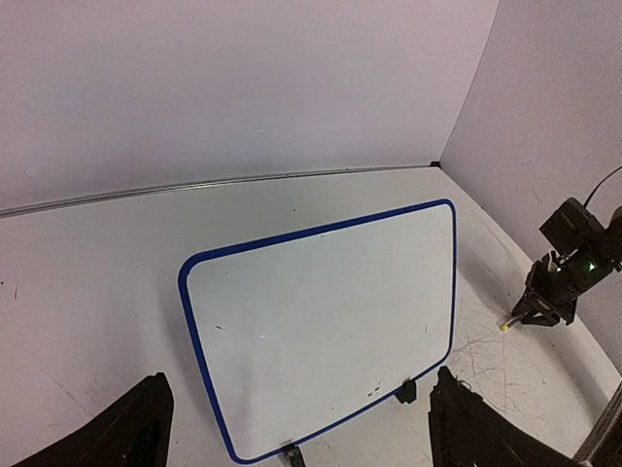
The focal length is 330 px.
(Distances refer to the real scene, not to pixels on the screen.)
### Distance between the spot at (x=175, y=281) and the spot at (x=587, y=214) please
Looks like 0.581 meters.

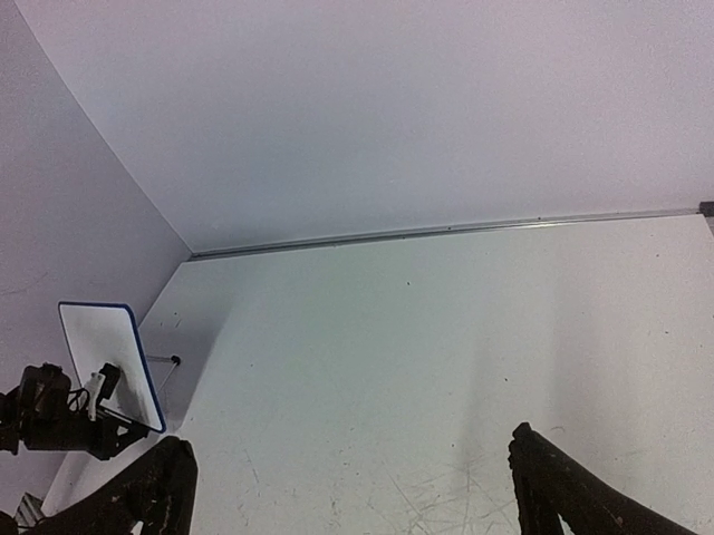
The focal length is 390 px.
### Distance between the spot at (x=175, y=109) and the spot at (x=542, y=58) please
Looks like 0.612 meters.

